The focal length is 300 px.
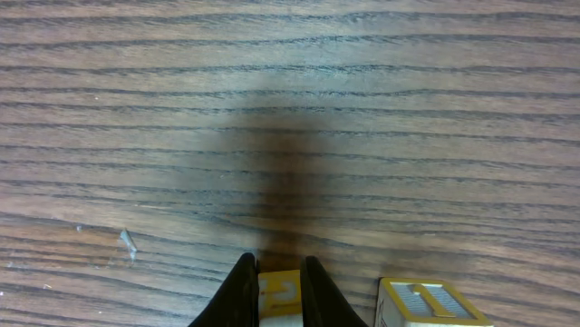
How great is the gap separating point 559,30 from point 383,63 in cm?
7.1

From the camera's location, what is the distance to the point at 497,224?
0.123 m

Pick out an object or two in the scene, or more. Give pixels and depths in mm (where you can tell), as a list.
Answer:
- yellowish cube (278,292)
- worktop (290,108): 117 mm

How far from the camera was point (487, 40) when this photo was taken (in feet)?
0.379

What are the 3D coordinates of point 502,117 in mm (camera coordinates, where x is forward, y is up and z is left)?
(119, 18, -88)

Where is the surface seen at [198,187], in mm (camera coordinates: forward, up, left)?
(120, -10, 36)

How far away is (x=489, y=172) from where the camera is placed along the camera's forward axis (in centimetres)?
12.1

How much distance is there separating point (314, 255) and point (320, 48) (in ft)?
0.275

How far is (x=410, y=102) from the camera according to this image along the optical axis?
0.117 metres

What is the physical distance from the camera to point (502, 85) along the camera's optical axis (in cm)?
11.7

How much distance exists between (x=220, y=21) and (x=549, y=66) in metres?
0.132

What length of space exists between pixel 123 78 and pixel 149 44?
0.017 m

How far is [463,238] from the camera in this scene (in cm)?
12.3

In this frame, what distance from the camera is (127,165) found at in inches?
4.66

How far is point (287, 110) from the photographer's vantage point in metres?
0.117
